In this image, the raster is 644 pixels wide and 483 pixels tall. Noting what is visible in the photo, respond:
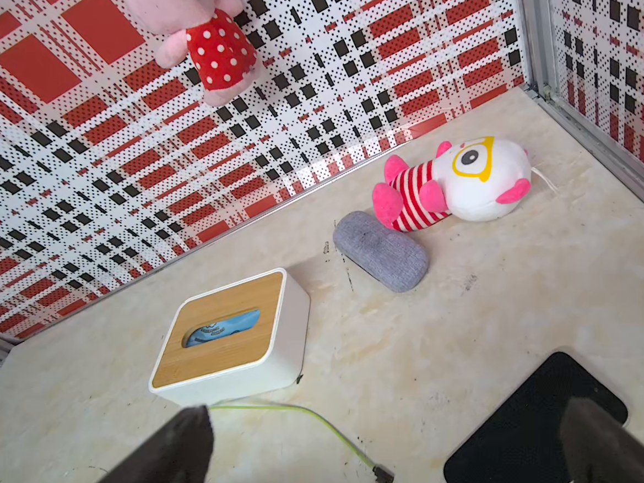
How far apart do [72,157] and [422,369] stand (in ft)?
2.102

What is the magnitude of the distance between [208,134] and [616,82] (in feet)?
2.014

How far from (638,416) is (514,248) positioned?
18.6 cm

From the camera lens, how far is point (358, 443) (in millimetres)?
368

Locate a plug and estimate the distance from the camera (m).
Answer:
(382, 478), 0.332 m

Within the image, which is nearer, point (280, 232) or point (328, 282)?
point (328, 282)

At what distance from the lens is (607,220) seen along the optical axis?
0.353 metres

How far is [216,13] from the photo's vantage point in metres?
0.471

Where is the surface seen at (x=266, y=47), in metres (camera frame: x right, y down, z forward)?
(-0.079, -0.274, 0.568)

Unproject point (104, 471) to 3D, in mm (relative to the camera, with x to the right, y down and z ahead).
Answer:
(-267, 271, 532)

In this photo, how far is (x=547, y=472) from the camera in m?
0.265

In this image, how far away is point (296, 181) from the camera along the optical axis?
0.731 metres

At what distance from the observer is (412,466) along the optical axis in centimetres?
32.8

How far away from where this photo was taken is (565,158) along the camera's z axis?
42.8 centimetres

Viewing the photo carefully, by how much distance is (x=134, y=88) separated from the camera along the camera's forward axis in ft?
1.983

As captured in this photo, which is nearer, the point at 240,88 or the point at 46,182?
the point at 240,88

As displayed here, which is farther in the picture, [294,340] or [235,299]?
[235,299]

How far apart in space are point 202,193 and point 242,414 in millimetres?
405
